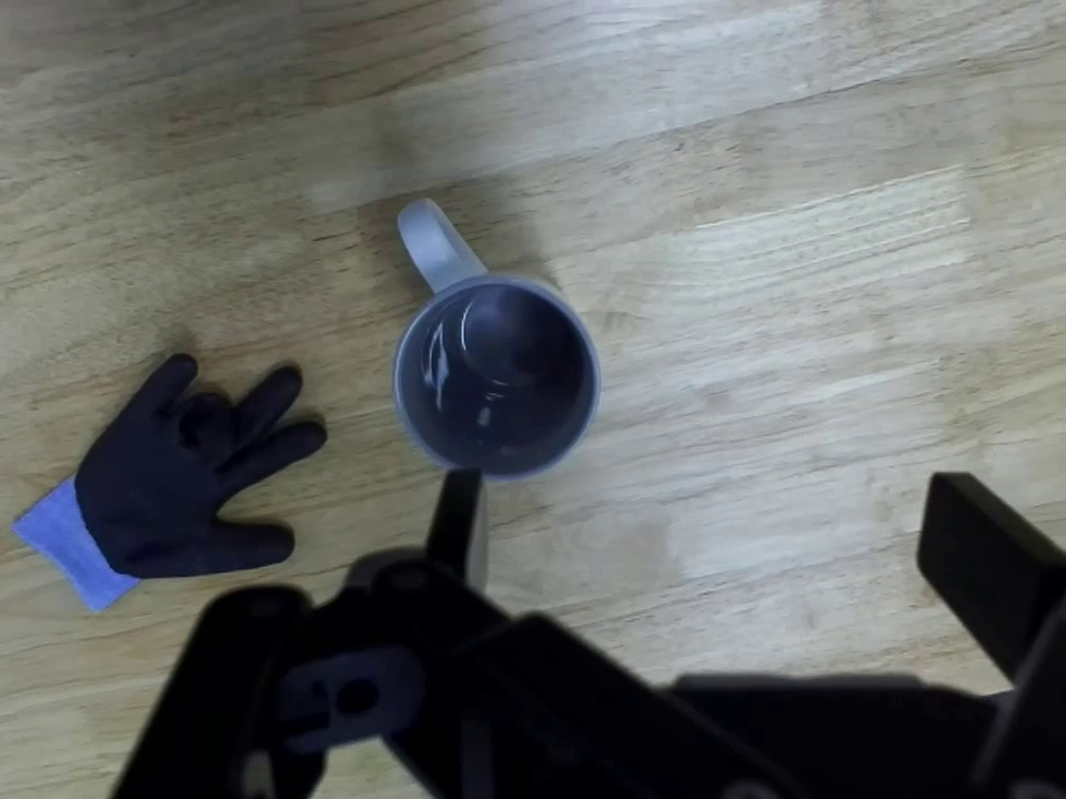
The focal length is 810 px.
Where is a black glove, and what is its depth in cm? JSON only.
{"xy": [147, 483], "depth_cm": 45.6}
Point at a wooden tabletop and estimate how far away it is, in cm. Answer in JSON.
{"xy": [785, 311], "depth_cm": 44.9}
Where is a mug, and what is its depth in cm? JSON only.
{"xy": [496, 378], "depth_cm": 44.8}
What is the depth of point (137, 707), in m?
0.51
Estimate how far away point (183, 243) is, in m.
0.44
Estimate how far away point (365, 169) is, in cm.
42.9
